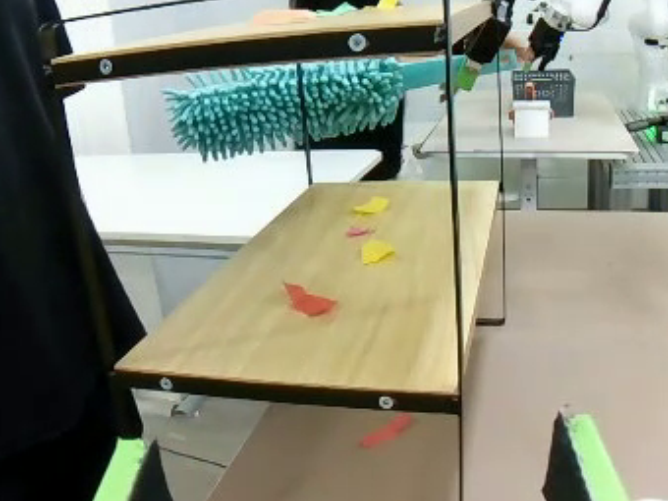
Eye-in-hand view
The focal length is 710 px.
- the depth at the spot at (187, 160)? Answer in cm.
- 166cm.
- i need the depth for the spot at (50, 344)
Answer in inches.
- 26in.
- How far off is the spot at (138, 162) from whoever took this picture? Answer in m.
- 1.70m.
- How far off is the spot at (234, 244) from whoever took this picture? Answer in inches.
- 45in.
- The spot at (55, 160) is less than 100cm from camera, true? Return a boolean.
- True
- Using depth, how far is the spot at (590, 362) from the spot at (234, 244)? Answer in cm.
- 64cm.
